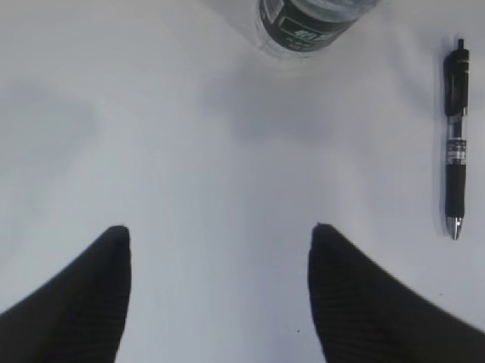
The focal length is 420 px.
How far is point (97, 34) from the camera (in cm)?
27.9
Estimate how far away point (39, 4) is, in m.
0.277
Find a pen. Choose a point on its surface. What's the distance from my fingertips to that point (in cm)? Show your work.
Where the fingertips would meet: pixel (220, 255), depth ~ 12.0 cm
Pen: pixel (457, 61), depth ~ 29.6 cm
Ahead = object depth - fingertip depth = 29.6 - 12.0 = 17.6 cm
Right of the fingertips ~ 16.9 cm
Down from the fingertips ~ -9.0 cm
Straight-line distance = sqrt(ahead**2 + right**2 + down**2) = sqrt(17.6**2 + 16.9**2 + (-9.0)**2) = 26.0 cm
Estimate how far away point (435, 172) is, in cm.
29.5
